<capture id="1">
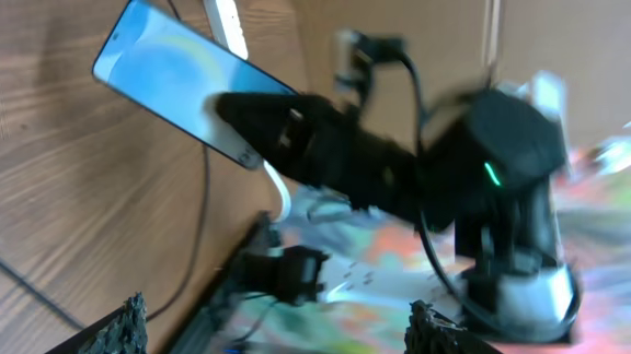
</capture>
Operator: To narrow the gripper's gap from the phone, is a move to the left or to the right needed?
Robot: left
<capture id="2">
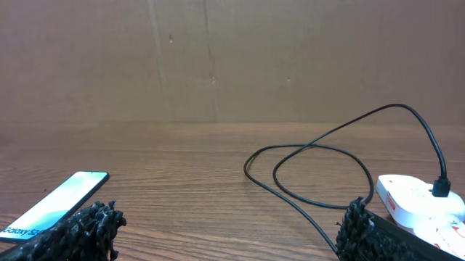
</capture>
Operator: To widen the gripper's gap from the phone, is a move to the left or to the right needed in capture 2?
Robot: right
